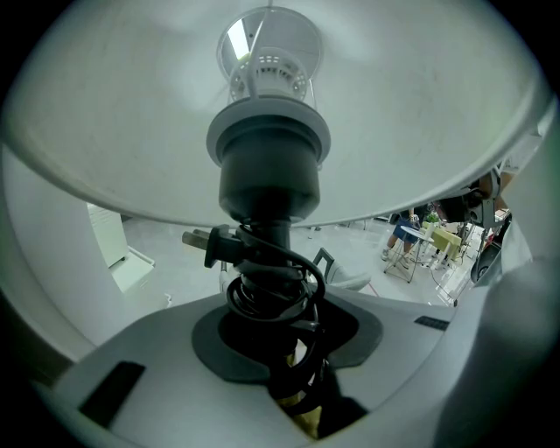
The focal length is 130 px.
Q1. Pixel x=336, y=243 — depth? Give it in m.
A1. 2.221

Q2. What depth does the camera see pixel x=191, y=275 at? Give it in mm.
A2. 1059

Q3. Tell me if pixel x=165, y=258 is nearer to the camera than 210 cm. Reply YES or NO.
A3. YES.

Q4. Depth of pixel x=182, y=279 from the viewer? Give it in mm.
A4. 979

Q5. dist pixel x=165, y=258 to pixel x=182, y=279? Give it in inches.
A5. 15.6

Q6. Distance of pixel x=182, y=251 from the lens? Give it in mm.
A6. 1313

